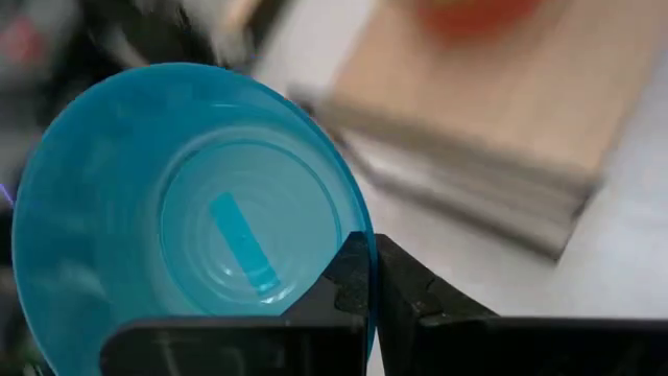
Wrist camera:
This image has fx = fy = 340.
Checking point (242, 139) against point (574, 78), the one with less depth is point (242, 139).
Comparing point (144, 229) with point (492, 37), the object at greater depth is point (492, 37).
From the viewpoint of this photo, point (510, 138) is 19 centimetres away.
